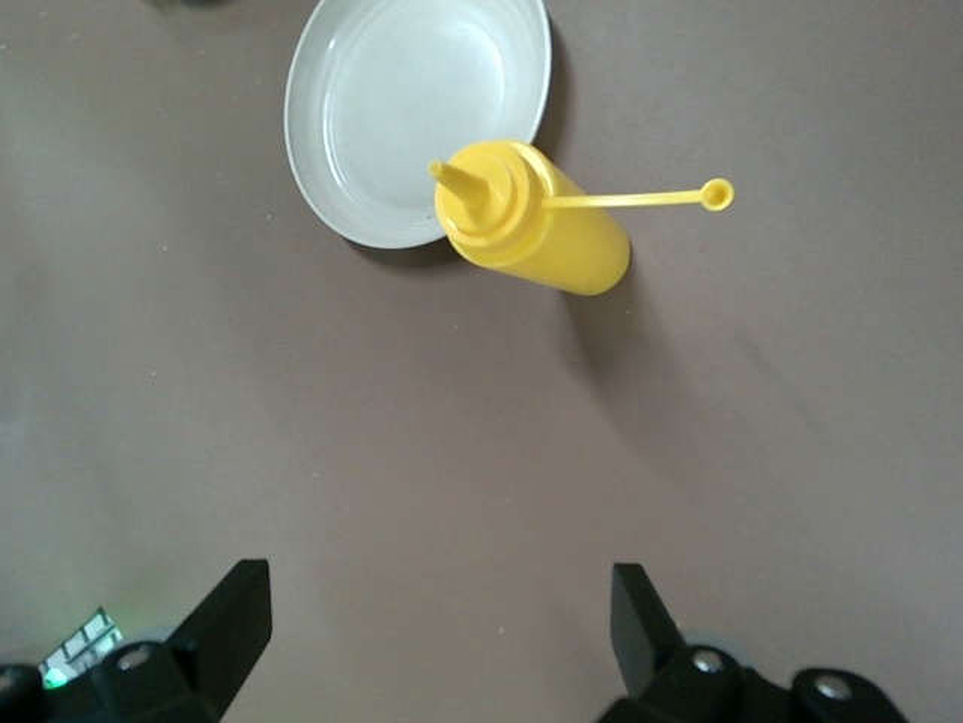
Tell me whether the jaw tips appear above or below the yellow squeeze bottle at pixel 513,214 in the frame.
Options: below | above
below
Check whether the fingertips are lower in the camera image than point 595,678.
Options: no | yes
no
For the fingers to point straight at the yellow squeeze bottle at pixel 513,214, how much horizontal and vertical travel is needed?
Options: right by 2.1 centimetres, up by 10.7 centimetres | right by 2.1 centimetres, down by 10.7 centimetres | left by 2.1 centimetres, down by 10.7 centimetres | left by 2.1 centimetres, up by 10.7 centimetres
right by 2.1 centimetres, up by 10.7 centimetres
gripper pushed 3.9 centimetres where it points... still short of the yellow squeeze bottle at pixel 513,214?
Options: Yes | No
Yes
